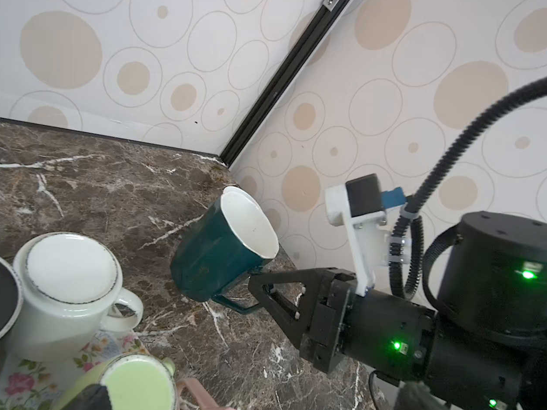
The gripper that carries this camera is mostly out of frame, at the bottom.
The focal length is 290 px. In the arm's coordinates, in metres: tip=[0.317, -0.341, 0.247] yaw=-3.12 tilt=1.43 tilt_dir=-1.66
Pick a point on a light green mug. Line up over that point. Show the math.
Light green mug: pixel (138, 395)
Where the gripper would land: below the picture
Gap right in the picture ≈ 0.000 m
Gap up in the picture ≈ 0.051 m
Picture right, in the arm's axes = (cos(yaw), sin(yaw)) = (cos(-3.12), sin(-3.12)) = (-1.000, -0.022)
Picture up, in the arm's axes = (-sin(yaw), cos(yaw)) = (0.022, -1.000)
Move = gap right × picture right + gap up × picture up = 0.000 × (-1.000, -0.022) + 0.051 × (0.022, -1.000) = (0.001, -0.051) m
New position = tip + move = (0.317, -0.341) + (0.001, -0.051) = (0.318, -0.392) m
Length of the move = √(0.001² + (-0.051)²) = 0.051 m
Already lined up (within 0.02 m)? 0.051 ≥ 0.02, so no
